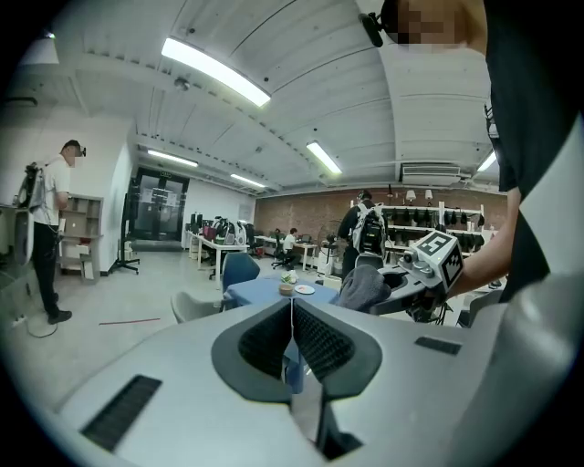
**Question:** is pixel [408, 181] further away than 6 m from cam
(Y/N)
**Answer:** N

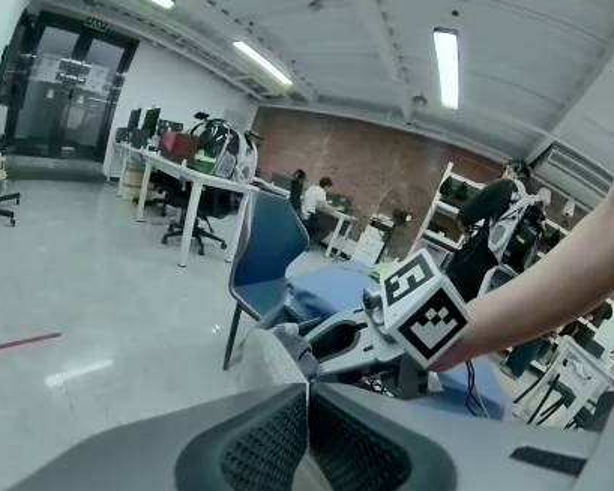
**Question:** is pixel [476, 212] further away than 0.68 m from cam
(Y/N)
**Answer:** Y

